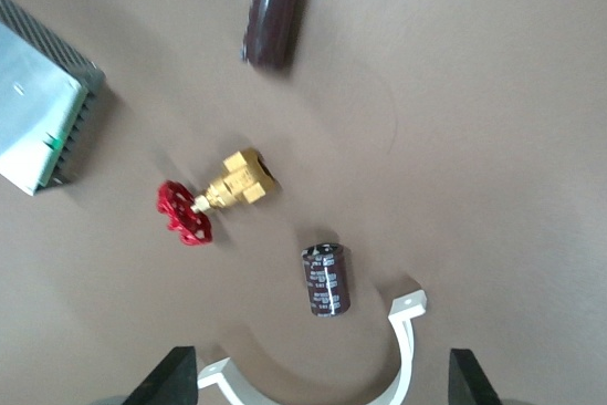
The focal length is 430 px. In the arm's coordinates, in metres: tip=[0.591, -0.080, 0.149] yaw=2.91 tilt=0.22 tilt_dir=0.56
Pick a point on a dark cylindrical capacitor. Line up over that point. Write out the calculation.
Dark cylindrical capacitor: pixel (325, 260)
Going straight down, the gripper lands at: (369, 242)
Gap right in the image ≈ -0.027 m
Gap up in the image ≈ -0.005 m
Image right, in the arm's axes = (cos(yaw), sin(yaw)) = (cos(2.91), sin(2.91)) = (-0.973, 0.230)
Image up, in the arm's axes = (-sin(yaw), cos(yaw)) = (-0.230, -0.973)
Move = gap right × image right + gap up × image up = -0.027 × (-0.973, 0.230) + (-0.005) × (-0.230, -0.973) = (0.027, -0.001) m
New position = tip + move = (0.591, -0.080) + (0.027, -0.001) = (0.618, -0.081) m
Distance to move = √(0.027² + (-0.001)²) = 0.027 m
Lined up to begin with (within 0.02 m)? 0.027 ≥ 0.02, so no
